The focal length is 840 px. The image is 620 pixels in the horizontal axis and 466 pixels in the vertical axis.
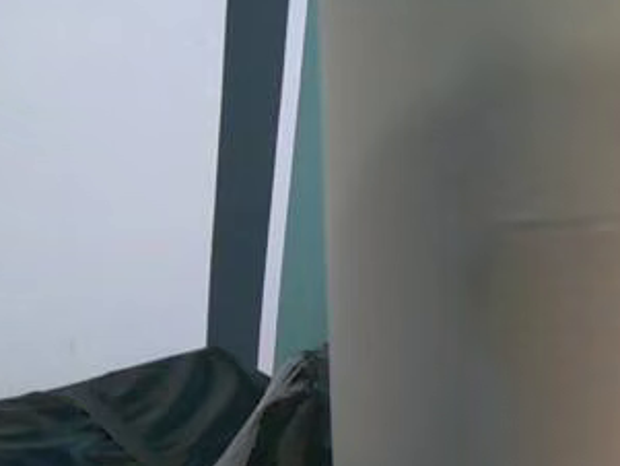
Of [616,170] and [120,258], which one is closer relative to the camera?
[616,170]

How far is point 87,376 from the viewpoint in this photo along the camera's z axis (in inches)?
28.72

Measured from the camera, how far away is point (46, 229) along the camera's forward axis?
0.673 m

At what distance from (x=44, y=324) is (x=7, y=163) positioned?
131 mm

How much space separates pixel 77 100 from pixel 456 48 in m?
0.641

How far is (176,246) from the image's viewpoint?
2.541 feet

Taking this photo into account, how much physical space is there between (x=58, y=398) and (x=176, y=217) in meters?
0.196

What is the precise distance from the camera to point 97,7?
2.164 feet

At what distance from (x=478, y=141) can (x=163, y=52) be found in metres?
0.677

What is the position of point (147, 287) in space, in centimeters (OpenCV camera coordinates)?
(-14.1, 5.0, 76.1)

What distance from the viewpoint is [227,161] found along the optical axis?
78.8 centimetres

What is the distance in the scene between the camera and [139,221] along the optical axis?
2.419 feet

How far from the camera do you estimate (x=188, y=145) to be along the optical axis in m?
0.755

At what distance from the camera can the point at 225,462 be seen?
0.069 metres

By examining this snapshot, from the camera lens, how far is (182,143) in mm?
751

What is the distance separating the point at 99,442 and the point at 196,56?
0.328m

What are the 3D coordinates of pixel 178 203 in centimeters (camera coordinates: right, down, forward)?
(-11.3, -2.5, 76.4)

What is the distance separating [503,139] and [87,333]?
2.297 ft

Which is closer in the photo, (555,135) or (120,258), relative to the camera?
(555,135)

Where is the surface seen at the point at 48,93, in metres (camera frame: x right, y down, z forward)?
(-0.186, -0.099, 0.651)
